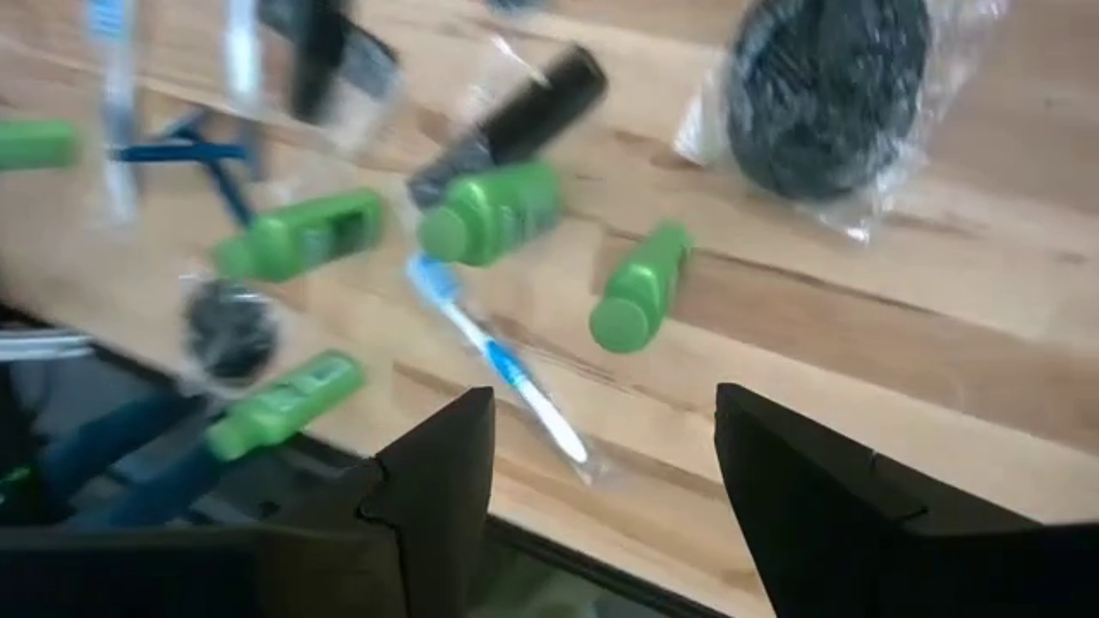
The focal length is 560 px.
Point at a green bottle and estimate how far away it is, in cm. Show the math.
Position in the image: (639, 290)
Edge pixels: (614, 272), (670, 301)
Span in the image = √((670 − 614)² + (301 − 272)²) = 63 px
True span ≈ 2.5 cm
Distance = focal length × true span / span in the image = 560 × 2.5 / 63 = 22.2 cm
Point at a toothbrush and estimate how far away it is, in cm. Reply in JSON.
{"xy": [500, 363], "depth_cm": 33.4}
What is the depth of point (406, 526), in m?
0.060
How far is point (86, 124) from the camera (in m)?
0.395
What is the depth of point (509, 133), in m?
0.287
